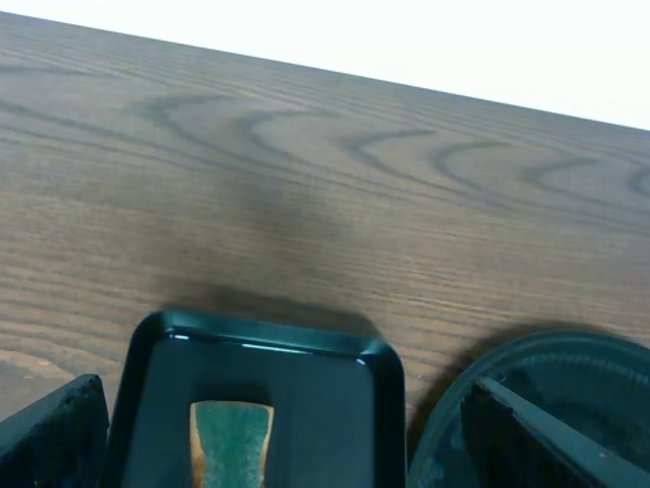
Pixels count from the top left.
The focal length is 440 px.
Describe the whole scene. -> The camera looks down at a brown wood-grain surface with a bright white area beyond its far edge. Two dark containers are at the bottom of the view, one with straight sides and one rounded, and a small green-and-tan piece is also there. Dark gripper fingers reach in from the lower corners.
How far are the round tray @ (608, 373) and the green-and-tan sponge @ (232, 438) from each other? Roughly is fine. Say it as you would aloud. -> Thirty-two centimetres.
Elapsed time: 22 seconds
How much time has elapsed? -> 22 seconds
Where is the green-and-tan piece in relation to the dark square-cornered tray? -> The green-and-tan piece is in the tray.
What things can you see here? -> tray, round dish, green-and-tan piece, wooden surface, gripper fingers
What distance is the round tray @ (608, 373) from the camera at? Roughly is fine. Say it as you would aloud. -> Thirty-nine centimetres.
